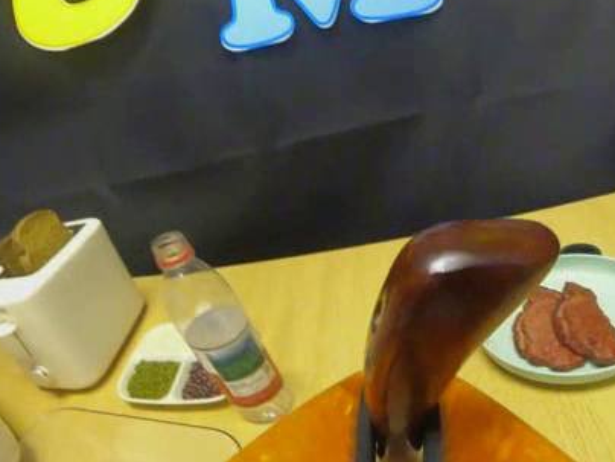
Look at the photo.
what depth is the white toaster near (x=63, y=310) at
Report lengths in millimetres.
The camera is 543 mm from the white toaster near (x=63, y=310).
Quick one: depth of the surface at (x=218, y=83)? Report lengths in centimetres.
Close to 76.6 cm.
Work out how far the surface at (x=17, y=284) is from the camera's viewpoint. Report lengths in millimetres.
518 mm from the camera.
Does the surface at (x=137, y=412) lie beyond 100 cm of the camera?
No.
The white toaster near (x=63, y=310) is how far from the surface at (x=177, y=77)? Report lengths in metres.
0.464 m
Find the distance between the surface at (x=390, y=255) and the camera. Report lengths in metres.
About 0.711 m from the camera.
